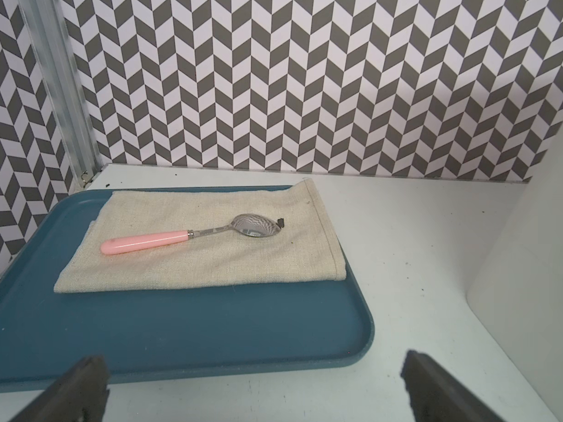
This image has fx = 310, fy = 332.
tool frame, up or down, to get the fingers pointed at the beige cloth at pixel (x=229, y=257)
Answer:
Shift down.
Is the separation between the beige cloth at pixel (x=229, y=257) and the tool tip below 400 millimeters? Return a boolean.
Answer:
true
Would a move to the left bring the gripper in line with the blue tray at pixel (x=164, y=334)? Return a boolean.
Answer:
true
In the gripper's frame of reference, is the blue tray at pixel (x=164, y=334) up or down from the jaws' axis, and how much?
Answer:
You'd move 122 millimeters down.
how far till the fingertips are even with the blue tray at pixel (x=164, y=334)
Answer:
Close to 106 millimeters.
